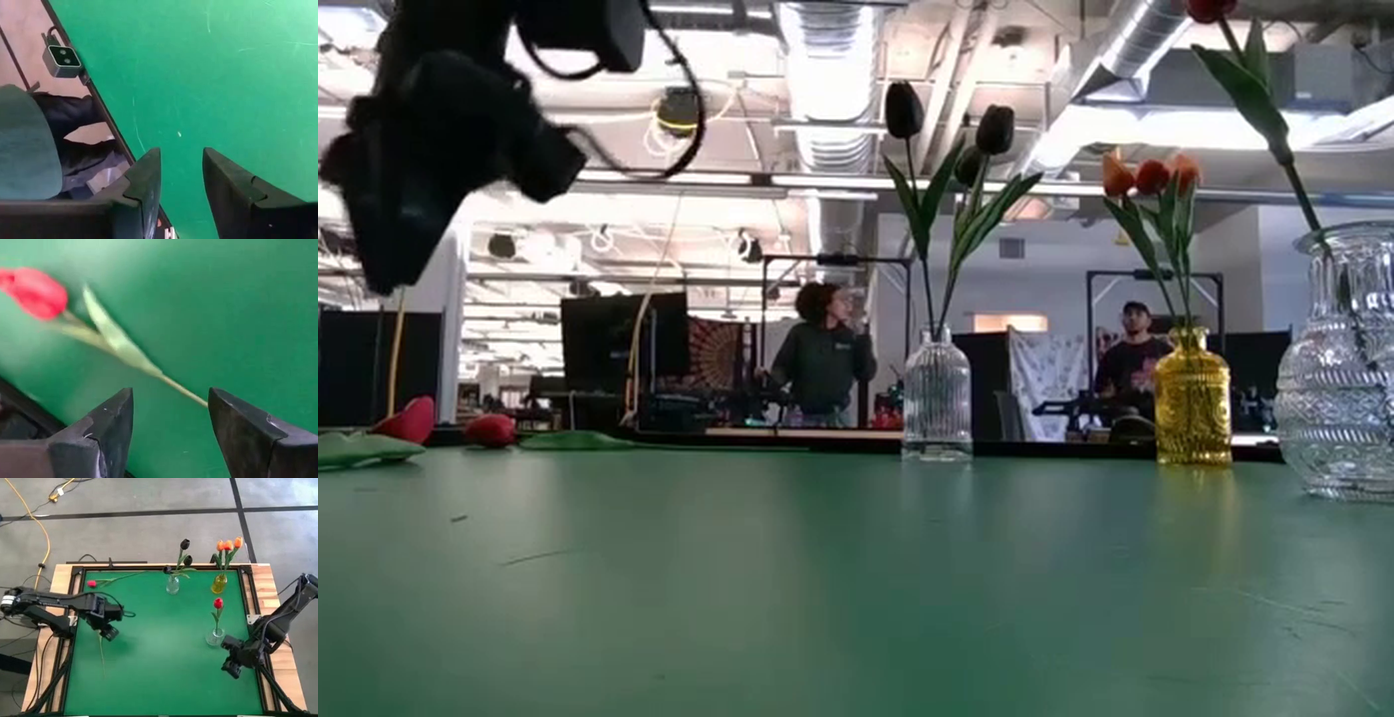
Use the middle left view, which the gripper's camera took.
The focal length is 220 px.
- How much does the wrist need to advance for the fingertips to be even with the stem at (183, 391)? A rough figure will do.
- roughly 11 centimetres
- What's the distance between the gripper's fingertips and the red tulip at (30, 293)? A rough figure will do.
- roughly 13 centimetres
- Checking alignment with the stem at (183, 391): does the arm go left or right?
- right
